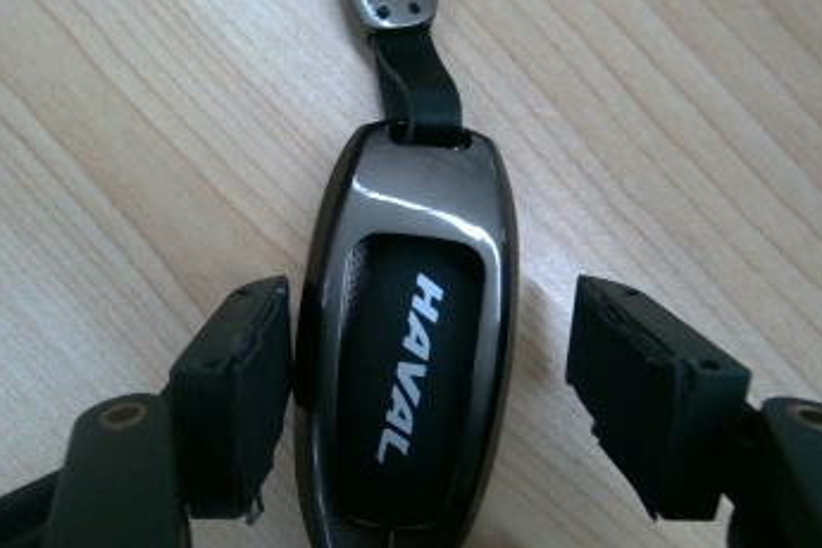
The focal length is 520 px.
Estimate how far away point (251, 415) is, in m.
0.071
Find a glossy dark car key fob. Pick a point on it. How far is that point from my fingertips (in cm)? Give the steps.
Where the fingertips would meet: at (428, 313), depth: about 11.2 cm
Glossy dark car key fob: at (408, 308), depth: about 9.8 cm
Ahead = object depth - fingertip depth = 9.8 - 11.2 = -1.4 cm
Right of the fingertips: about -0.5 cm
Down from the fingertips: about -0.2 cm
Total distance = sqrt(ahead^2 + right^2 + down^2) = sqrt((-1.4)^2 + (-0.5)^2 + (-0.2)^2) = 1.5 cm
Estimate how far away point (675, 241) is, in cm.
11.8
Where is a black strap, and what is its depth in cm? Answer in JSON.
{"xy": [420, 103], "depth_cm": 10.0}
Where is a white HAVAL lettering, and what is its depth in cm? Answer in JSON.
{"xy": [411, 372], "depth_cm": 9.9}
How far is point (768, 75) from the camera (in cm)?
12.1
